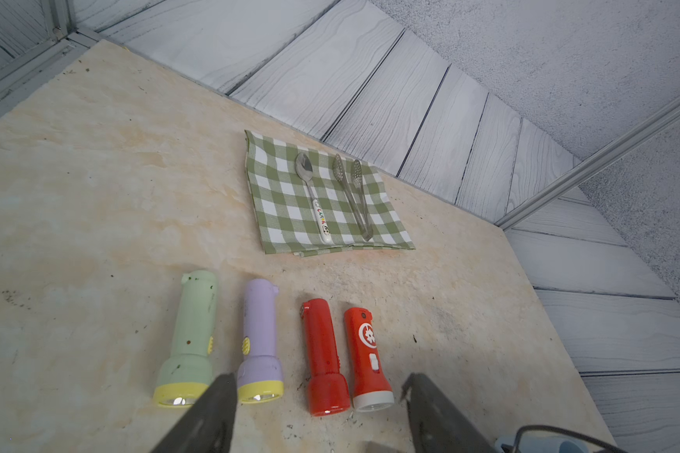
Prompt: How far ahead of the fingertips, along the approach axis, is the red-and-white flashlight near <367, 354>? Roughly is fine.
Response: 16 cm or so.

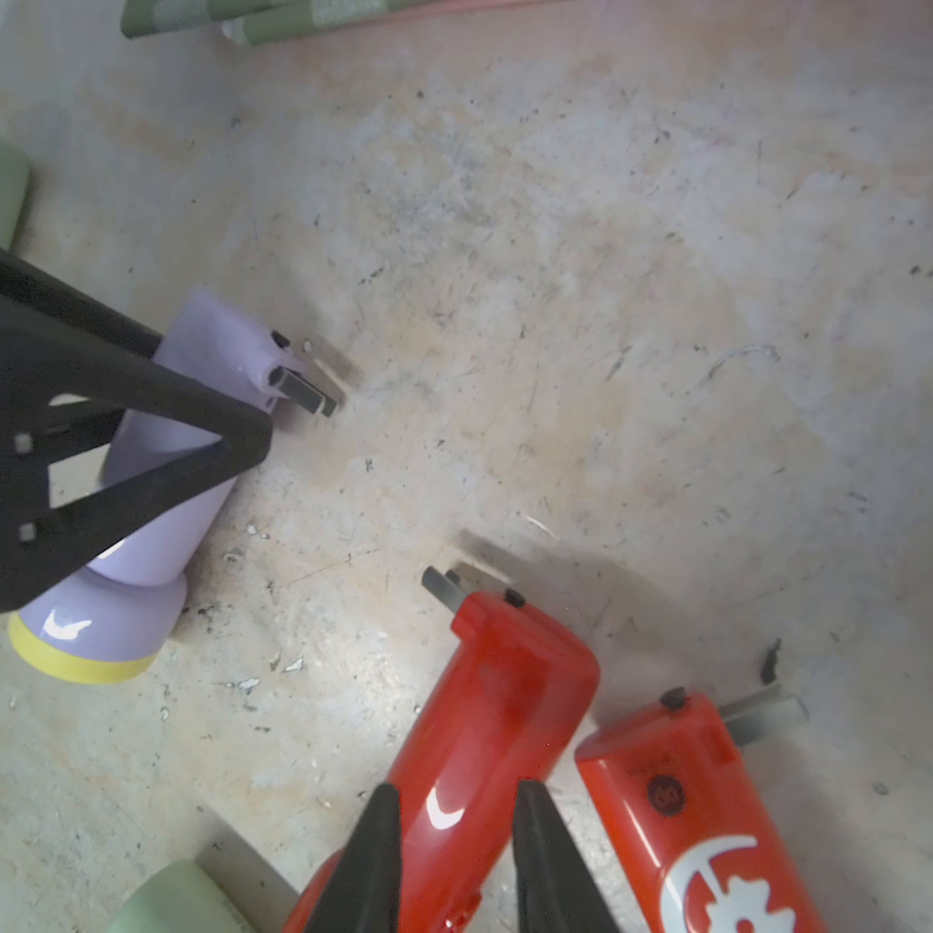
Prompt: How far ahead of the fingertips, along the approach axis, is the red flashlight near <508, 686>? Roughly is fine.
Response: 3 cm or so.

